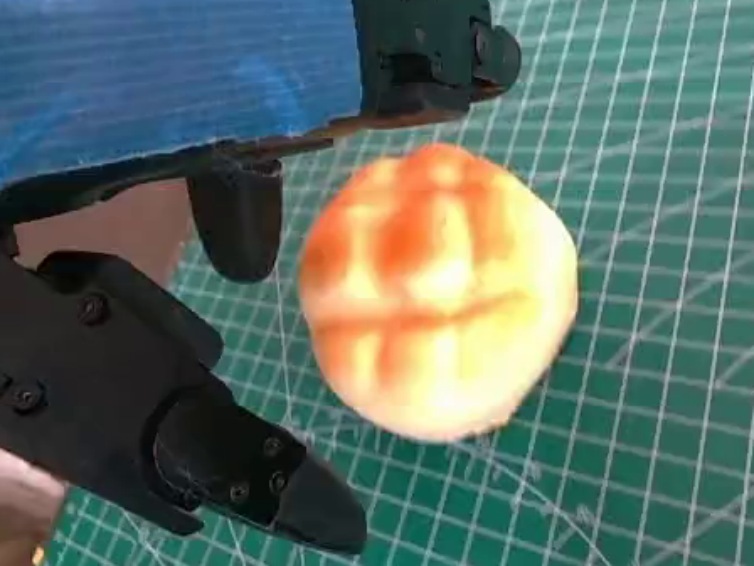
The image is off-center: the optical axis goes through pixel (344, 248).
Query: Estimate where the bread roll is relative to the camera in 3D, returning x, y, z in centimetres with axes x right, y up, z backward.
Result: (2.2, -0.9, -15.5)
